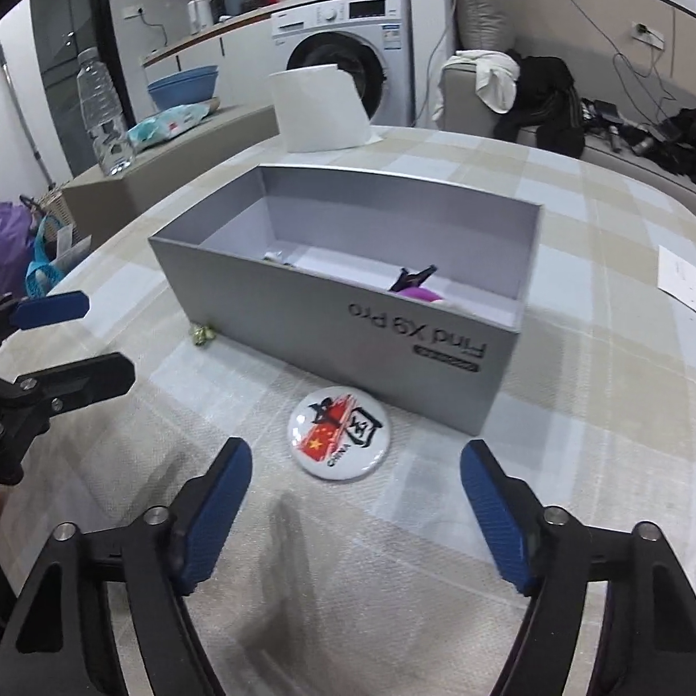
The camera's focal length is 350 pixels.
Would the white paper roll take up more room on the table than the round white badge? Yes
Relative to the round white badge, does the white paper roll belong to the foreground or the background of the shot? The background
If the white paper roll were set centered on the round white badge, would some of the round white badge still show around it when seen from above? No
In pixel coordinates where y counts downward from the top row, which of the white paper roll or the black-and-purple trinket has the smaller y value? The white paper roll
